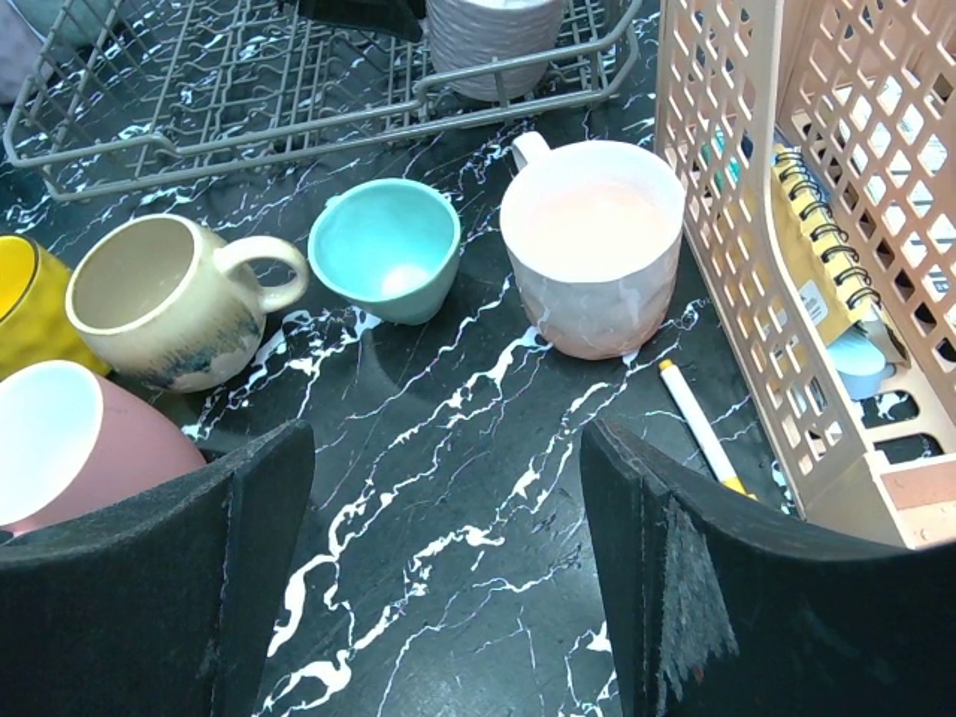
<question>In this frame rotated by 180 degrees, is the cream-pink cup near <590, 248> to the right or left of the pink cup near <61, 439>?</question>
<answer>left</answer>
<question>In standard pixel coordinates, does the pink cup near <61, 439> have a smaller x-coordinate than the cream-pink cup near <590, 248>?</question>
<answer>yes</answer>
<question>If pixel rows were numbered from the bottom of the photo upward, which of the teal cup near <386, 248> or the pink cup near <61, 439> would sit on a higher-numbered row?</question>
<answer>the teal cup</answer>
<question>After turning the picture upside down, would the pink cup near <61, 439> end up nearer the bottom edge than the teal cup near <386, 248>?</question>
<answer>no</answer>
